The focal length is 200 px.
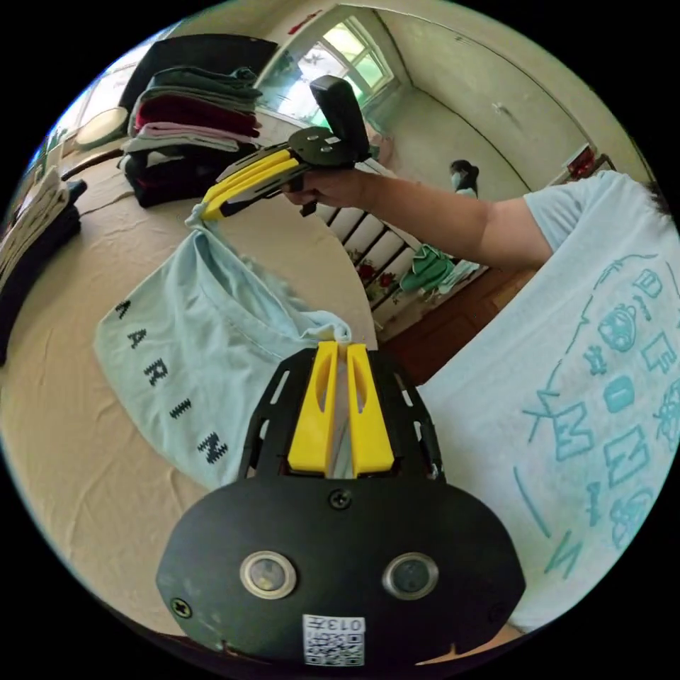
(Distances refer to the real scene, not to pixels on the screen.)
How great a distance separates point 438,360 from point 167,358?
4.707ft

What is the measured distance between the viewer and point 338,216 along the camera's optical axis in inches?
33.33

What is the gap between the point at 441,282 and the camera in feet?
2.660

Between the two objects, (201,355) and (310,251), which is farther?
(310,251)

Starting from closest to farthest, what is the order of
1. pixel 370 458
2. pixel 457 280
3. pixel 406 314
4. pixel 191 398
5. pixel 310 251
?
pixel 370 458
pixel 191 398
pixel 310 251
pixel 457 280
pixel 406 314

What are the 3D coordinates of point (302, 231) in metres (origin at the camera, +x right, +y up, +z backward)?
(-0.107, 0.302, -0.470)

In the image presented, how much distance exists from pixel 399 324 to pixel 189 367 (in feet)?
3.609

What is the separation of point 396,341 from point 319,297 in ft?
3.267

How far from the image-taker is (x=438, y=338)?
1185 mm

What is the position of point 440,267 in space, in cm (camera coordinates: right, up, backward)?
(42.4, 34.1, -76.8)

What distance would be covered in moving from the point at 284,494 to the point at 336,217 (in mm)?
1045

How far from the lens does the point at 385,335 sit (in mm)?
1245

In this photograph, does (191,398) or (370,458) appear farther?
(191,398)

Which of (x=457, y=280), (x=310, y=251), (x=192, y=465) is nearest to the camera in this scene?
(x=192, y=465)

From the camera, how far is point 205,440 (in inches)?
6.75

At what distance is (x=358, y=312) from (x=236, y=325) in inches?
10.46

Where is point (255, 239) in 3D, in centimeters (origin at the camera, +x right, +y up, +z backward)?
(-18.4, 22.4, -36.3)

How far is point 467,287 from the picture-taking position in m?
0.883

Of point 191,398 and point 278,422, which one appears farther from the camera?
point 191,398

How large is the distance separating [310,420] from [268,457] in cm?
2.2

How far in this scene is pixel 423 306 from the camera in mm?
1018

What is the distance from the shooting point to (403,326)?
3.804ft

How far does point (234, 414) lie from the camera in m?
0.208
